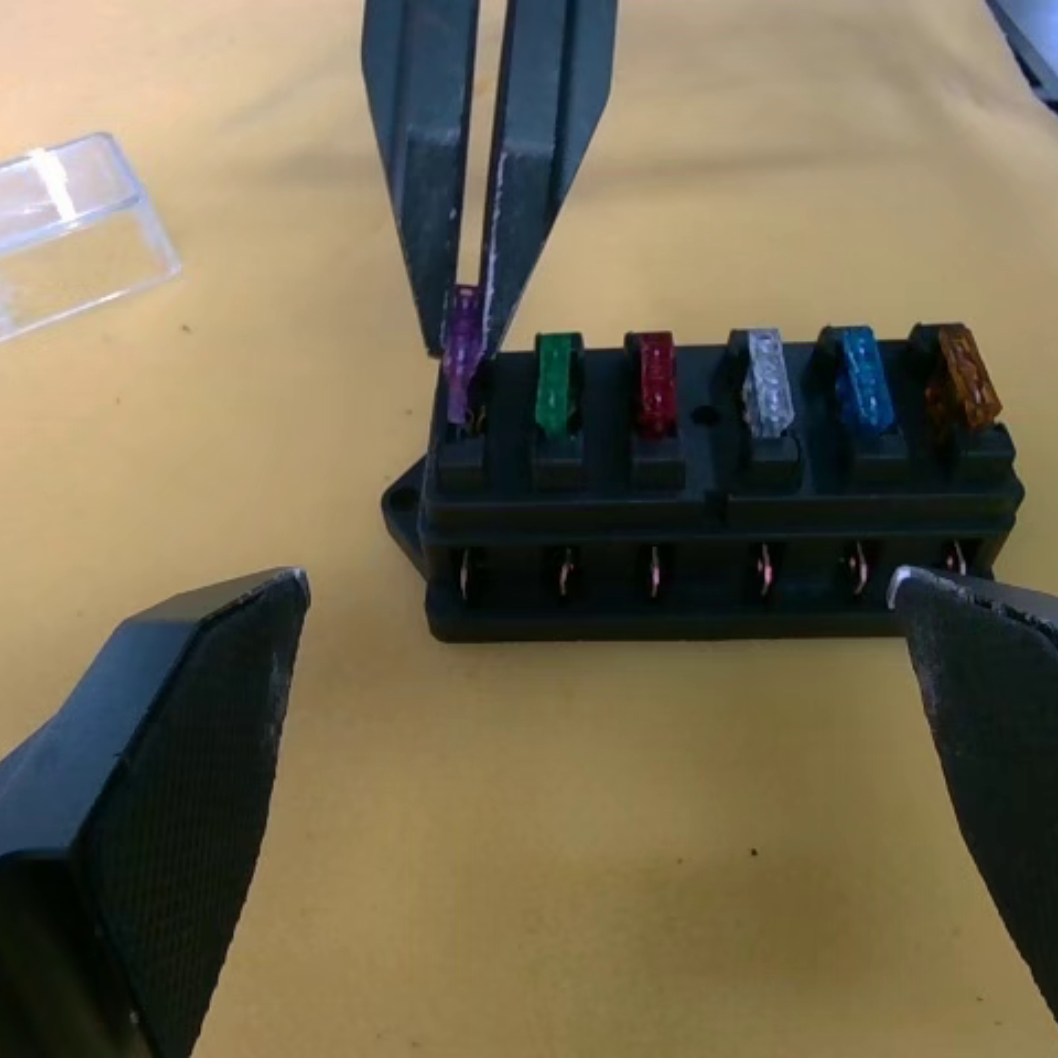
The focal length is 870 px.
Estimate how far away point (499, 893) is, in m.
0.128
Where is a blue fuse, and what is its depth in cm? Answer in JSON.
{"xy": [862, 391], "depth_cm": 13.4}
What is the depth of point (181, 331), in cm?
21.3
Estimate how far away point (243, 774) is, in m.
0.081
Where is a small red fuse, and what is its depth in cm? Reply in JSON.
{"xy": [657, 408], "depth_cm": 13.5}
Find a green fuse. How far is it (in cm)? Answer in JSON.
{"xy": [558, 351], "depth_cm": 14.1}
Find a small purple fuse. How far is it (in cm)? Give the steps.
Position in the image: (461, 362)
Endpoints: (453, 423), (472, 288)
Span in pixels = √((472 - 453)² + (423 - 288)²) = 136 px
True span ≈ 2.2 cm
Depth = focal length × true span / span in pixels = 870 × 2.2 / 136 = 14.1 cm
